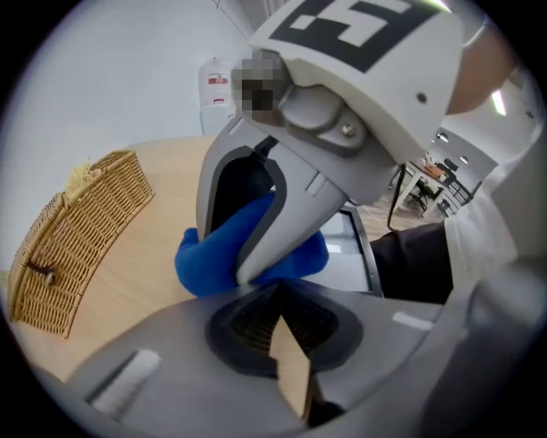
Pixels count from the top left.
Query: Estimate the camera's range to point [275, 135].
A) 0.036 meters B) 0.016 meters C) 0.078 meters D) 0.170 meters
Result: C
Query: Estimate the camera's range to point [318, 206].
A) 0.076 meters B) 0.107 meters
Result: A
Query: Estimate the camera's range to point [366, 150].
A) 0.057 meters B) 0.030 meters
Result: A
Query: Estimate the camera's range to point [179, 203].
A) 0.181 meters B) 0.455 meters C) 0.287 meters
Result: A
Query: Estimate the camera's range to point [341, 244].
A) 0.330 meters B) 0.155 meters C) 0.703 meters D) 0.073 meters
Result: B
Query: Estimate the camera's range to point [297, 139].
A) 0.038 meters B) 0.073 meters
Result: B
